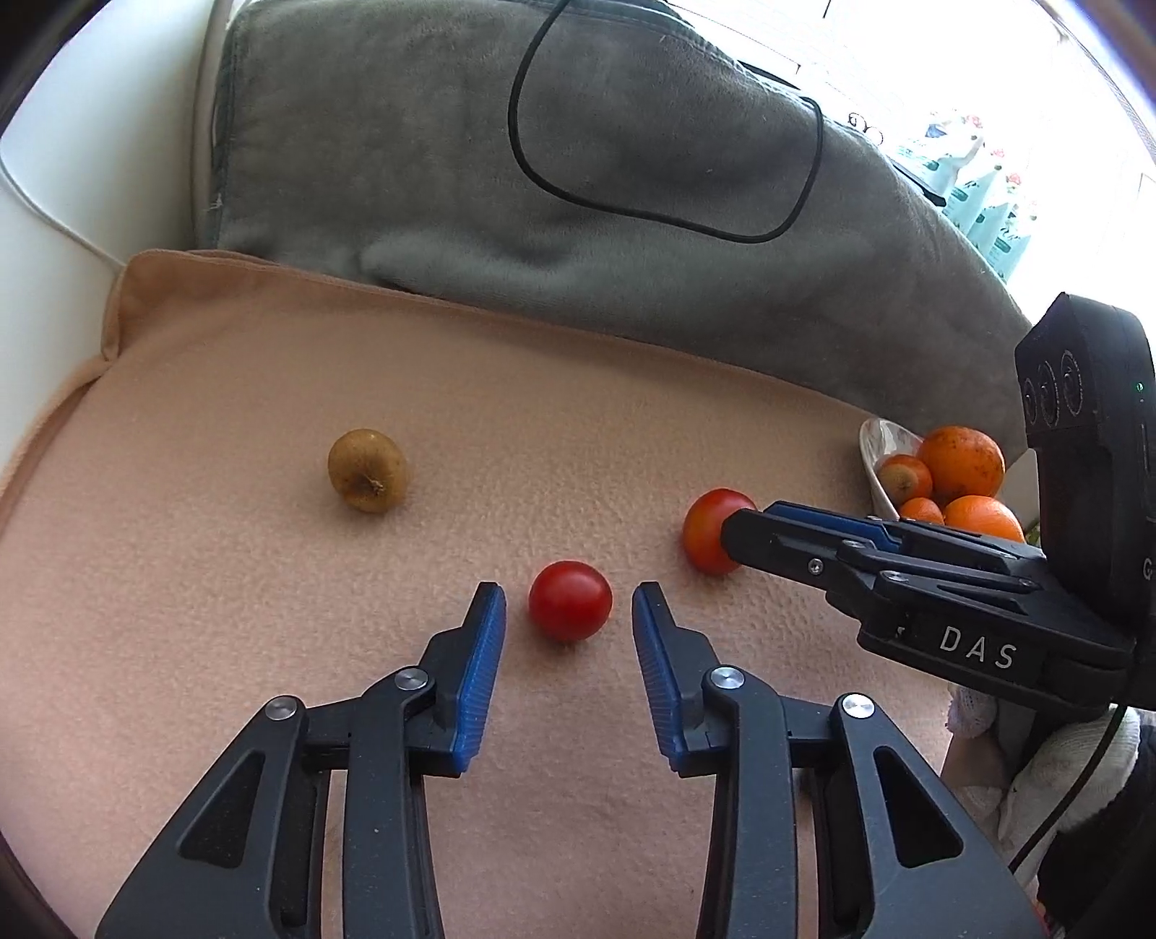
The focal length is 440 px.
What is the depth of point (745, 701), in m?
0.07
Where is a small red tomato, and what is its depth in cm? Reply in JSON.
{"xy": [569, 600], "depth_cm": 12.5}
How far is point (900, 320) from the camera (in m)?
0.23
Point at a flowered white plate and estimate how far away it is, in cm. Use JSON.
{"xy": [883, 448], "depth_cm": 25.7}
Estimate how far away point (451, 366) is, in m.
0.20
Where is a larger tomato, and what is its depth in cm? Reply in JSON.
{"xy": [713, 529], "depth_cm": 15.7}
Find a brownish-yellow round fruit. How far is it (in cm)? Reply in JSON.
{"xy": [368, 471], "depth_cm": 13.0}
